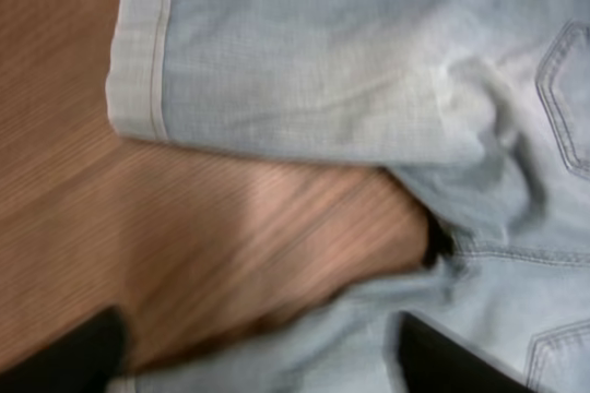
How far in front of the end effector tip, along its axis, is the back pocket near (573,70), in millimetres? about 228 millimetres
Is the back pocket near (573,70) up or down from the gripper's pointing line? up
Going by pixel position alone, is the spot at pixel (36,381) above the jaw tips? no
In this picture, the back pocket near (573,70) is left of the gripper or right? right
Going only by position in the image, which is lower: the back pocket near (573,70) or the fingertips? the fingertips
